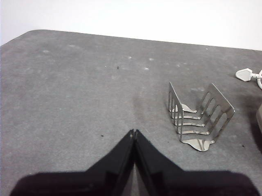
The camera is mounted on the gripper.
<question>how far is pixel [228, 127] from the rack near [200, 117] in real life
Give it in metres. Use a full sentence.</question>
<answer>Between the rack near [200, 117] and pixel [228, 127], the distance is 0.048 metres.</answer>
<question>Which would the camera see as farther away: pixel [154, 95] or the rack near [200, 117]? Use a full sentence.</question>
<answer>Out of pixel [154, 95] and the rack near [200, 117], the one further from the camera is pixel [154, 95].</answer>
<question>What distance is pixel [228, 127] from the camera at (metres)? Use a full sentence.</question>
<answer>The camera sees pixel [228, 127] at a depth of 0.323 metres.</answer>
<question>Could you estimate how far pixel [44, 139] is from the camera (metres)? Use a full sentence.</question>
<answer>The z-distance from the camera to pixel [44, 139] is 0.261 metres.</answer>
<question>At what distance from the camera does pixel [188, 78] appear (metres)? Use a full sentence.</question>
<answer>Pixel [188, 78] has a depth from the camera of 0.471 metres.</answer>
